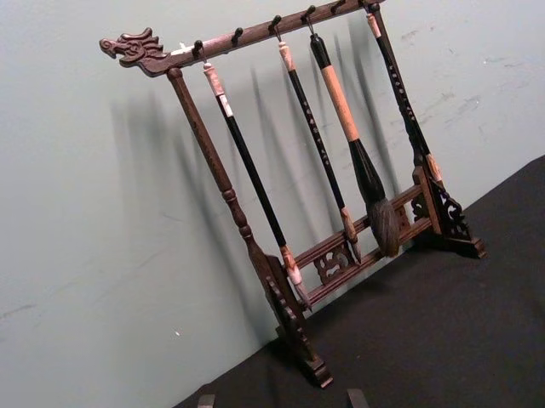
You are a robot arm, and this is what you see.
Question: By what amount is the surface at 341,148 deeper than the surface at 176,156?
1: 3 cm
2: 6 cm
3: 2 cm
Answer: 2: 6 cm

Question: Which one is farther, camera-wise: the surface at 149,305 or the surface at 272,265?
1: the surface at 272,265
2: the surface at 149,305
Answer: 2: the surface at 149,305

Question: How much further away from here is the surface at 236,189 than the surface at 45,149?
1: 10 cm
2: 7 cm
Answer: 2: 7 cm

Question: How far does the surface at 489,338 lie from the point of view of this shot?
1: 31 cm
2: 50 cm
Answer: 1: 31 cm

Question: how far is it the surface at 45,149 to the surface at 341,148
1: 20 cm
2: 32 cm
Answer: 2: 32 cm

